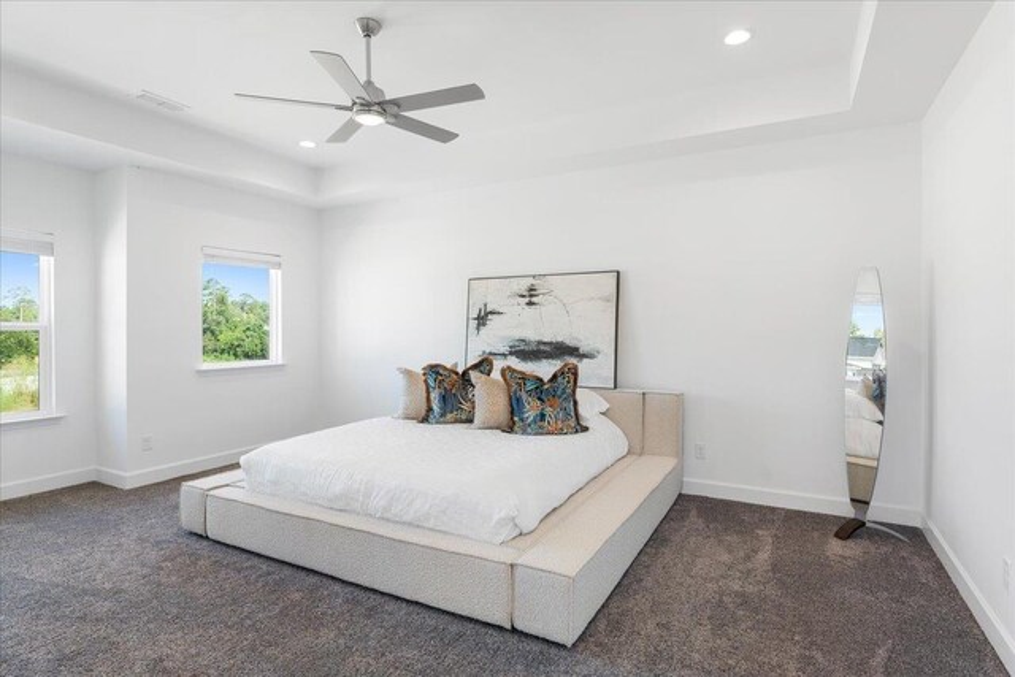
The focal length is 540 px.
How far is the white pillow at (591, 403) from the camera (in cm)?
402.3
